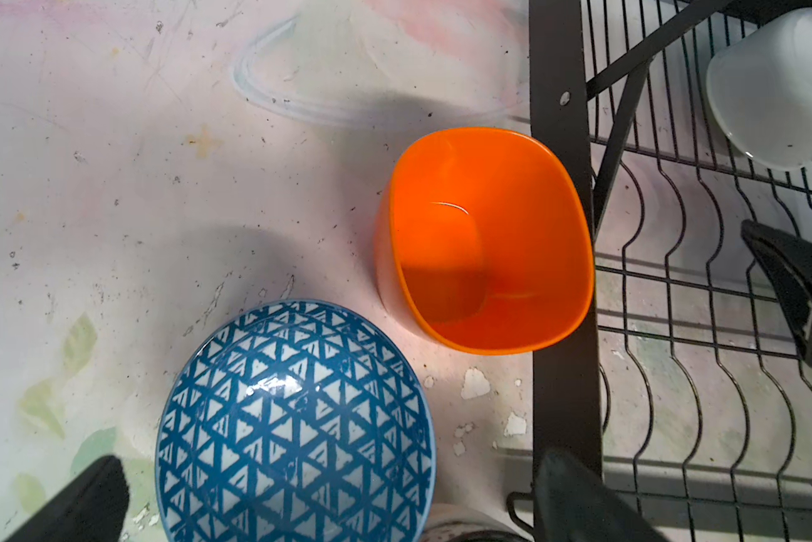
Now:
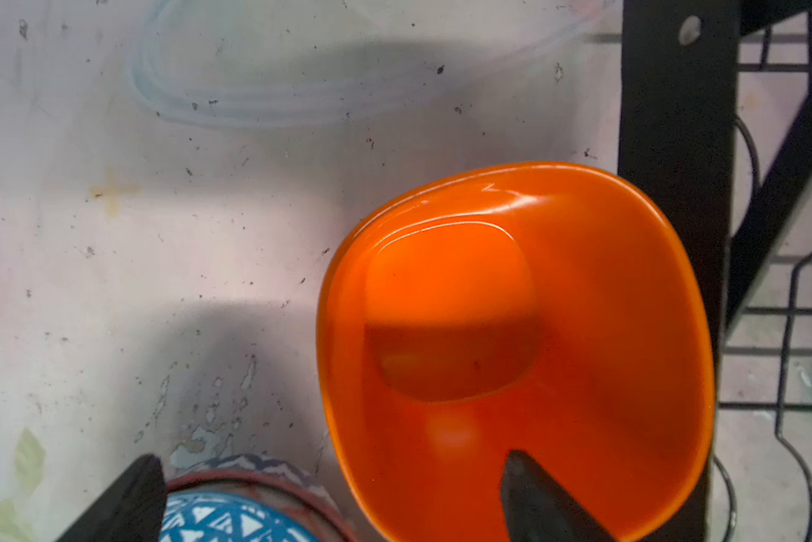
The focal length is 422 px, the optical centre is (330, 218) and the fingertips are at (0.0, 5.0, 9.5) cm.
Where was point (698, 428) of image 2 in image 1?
[586, 286]
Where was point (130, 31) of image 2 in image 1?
[237, 47]
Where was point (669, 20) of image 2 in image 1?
[553, 96]
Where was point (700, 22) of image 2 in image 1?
[569, 94]
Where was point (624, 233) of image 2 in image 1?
[538, 174]
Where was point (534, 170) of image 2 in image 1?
[486, 134]
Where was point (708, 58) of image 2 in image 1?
[574, 112]
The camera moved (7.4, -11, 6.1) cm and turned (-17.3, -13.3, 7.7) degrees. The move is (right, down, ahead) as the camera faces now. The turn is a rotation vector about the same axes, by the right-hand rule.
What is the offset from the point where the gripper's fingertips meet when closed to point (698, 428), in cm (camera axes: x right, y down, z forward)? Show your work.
Same point in image 1: (586, 286)
Lens distortion: small
Without the rotation = (586, 286) rotated by (17.3, 13.3, -7.7) degrees = (749, 108)
Disparity in y = 108 - 428 = -320 px
Pixels from centre = 108 - 218 = -110 px
Depth = (focal length * move down - pixels from centre * move ahead) / disparity = (422 * (-11) - (-110) * 6.1) / (-320) = (-4642 - (-671)) / (-320) = -3971 / (-320) = 12.4 cm
Right of the camera ≈ 10.9 cm
Down from the camera ≈ 5.8 cm
Offset = (right, down, depth) - fingertips = (10.9, 5.8, 12.4) - (0.0, 5.0, 9.5) = (10.9, 0.8, 2.9) cm
Is that point where the fingertips would close? no
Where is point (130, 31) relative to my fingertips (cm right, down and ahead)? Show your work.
Same point in image 1: (237, 47)
Lens distortion: small
Without the rotation = (237, 47) rotated by (17.3, 13.3, -7.7) degrees = (294, -108)
Disparity in x = 294 - 130 = 164 px
Pixels from centre = 294 - 330 = -36 px
Depth = (focal length * move right - pixels from centre * move ahead) / disparity = (422 * 7.4 - (-36) * 6.1) / 164 = (3122.8 - (-219.6)) / 164 = 3342.4 / 164 = 20.4 cm
Right of the camera ≈ -9.7 cm
Down from the camera ≈ -8.5 cm
Offset = (right, down, depth) - fingertips = (-9.7, -8.5, 20.4) - (0.0, 5.0, 9.5) = (-9.7, -13.5, 10.9) cm
Is that point where the fingertips would close? no
